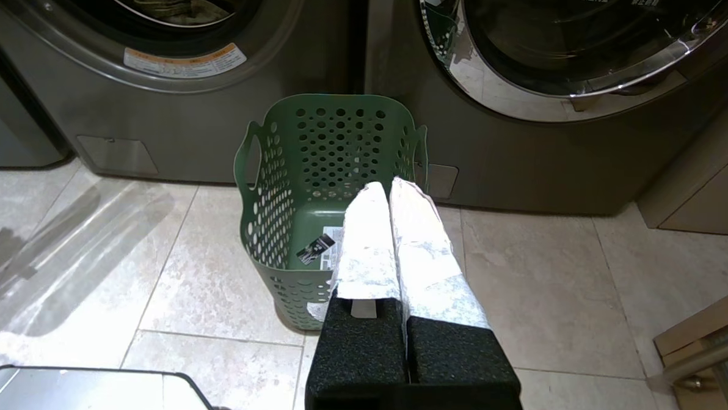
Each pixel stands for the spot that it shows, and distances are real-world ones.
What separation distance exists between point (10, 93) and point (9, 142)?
0.145 meters

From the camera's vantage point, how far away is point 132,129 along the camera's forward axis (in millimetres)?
871

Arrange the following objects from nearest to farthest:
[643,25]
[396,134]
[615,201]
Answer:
1. [643,25]
2. [396,134]
3. [615,201]

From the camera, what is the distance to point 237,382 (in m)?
0.734

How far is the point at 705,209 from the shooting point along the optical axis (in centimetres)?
92.5

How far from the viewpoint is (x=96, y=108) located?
82.7 centimetres

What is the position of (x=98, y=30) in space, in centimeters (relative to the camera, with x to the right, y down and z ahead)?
(-48.4, -31.6, 69.9)

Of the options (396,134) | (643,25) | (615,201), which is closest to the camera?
(643,25)

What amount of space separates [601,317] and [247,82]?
2.938ft

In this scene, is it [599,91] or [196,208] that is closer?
[599,91]

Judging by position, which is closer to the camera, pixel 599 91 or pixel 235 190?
pixel 599 91

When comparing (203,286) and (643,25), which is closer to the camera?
(643,25)

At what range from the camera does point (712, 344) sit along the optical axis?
0.690 meters

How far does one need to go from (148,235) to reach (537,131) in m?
0.897

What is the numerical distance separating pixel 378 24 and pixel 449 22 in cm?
11.5

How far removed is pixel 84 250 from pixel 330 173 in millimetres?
595

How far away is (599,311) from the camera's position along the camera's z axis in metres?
0.865

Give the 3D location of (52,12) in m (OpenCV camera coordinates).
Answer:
(-0.541, -0.333, 0.664)

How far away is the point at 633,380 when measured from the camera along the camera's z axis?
0.781 metres

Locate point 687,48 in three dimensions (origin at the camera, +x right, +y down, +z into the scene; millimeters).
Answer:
(510, -246, 628)

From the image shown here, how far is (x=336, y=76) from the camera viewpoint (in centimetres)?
77.8

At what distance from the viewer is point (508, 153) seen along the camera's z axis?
0.851 metres

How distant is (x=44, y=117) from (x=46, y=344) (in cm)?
55.3
